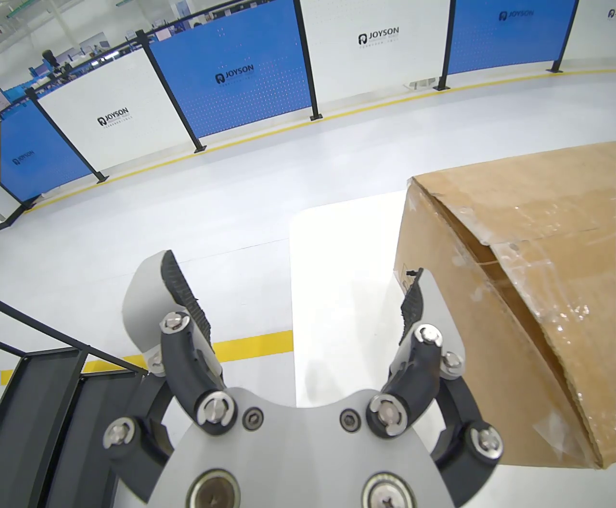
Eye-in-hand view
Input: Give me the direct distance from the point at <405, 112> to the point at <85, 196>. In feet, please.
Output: 12.1 feet
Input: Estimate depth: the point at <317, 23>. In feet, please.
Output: 6.6 feet
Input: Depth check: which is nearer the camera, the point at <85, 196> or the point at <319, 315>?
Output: the point at <319, 315>
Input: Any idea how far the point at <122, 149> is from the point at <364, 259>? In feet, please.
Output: 11.1 feet
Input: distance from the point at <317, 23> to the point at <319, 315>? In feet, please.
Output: 9.3 feet
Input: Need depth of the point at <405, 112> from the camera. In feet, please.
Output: 7.3 feet
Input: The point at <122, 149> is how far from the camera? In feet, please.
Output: 8.6 feet
